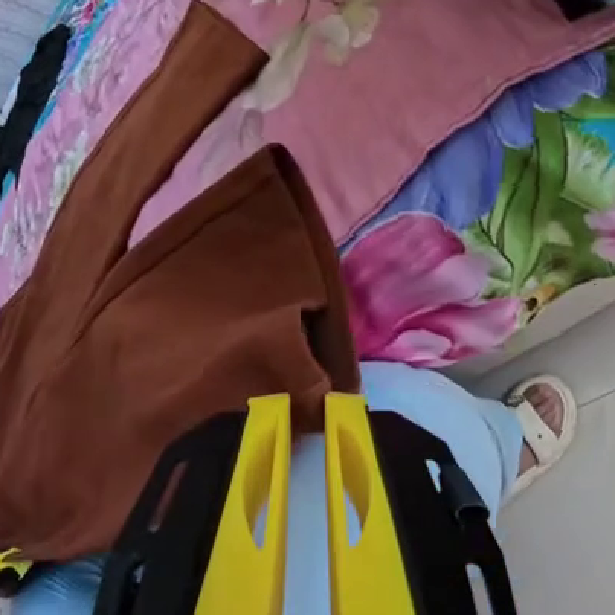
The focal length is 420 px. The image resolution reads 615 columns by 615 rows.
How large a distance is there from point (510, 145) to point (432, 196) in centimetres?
4.5

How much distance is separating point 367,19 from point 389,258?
14.9cm

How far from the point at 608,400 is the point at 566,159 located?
1.605ft

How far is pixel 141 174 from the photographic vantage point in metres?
0.352

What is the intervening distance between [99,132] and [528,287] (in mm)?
509

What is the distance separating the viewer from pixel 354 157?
0.223m

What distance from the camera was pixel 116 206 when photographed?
0.372 m

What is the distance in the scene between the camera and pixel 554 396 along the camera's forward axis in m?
0.526

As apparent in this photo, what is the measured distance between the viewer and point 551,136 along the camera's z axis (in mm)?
173

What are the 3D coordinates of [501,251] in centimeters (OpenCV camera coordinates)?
(10.0, -3.2, 21.0)

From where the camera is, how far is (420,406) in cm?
23.3

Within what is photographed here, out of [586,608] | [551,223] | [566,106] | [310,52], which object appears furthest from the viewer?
[586,608]

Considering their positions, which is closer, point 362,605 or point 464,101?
point 362,605

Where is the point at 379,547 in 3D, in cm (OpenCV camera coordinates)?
(1.3, 4.3, 6.7)

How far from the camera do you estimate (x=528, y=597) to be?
49.2 cm

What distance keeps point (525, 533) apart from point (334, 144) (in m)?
0.598

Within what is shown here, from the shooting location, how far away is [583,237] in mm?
198

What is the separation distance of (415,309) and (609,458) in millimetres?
483

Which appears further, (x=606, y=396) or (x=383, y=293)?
(x=606, y=396)

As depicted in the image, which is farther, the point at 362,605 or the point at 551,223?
the point at 551,223

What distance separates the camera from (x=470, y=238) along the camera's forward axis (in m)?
0.208

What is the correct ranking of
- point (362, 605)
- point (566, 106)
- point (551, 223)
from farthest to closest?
point (551, 223) > point (566, 106) > point (362, 605)

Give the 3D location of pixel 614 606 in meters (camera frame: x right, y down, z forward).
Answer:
(0.459, 0.408, 0.414)
